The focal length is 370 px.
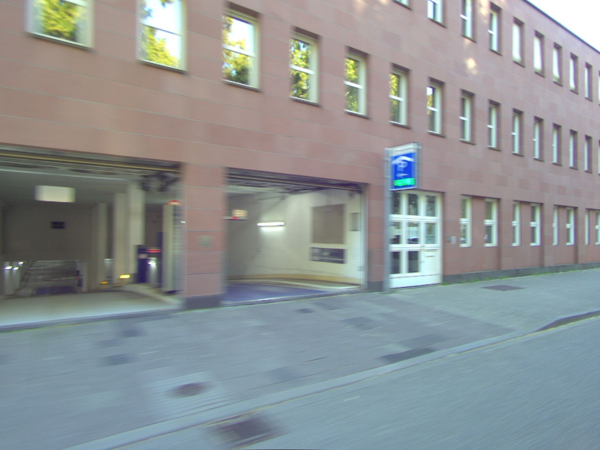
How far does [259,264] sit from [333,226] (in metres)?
4.36

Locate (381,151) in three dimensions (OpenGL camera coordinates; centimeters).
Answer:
(201, 174, -924)

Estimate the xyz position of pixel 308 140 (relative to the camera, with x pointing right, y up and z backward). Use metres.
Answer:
(0.18, 1.73, -7.92)

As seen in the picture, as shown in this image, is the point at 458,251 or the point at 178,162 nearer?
the point at 178,162

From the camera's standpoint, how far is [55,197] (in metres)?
8.39

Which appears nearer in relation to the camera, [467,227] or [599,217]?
[467,227]

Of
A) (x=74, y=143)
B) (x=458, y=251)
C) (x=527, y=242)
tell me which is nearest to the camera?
(x=74, y=143)

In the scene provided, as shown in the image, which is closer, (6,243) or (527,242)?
(527,242)

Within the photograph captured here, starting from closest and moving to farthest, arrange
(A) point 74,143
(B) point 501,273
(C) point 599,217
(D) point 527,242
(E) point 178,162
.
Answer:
(A) point 74,143, (E) point 178,162, (B) point 501,273, (D) point 527,242, (C) point 599,217

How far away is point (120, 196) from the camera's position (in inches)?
554

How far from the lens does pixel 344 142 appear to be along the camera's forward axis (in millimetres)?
8534

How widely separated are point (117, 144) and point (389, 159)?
5864 millimetres

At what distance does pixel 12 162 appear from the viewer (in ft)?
26.0

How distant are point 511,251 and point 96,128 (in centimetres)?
1313

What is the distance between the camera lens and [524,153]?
13.5m

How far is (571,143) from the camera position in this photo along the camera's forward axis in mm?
15986

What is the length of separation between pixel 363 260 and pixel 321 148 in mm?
2823

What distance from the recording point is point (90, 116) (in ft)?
18.0

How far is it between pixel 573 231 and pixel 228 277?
1434cm

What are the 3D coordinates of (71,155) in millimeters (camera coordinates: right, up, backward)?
(-4007, 1172, -6311)

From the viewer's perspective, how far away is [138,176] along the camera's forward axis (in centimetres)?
935

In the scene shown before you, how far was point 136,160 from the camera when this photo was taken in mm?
6948

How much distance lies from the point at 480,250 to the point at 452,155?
3.20 meters
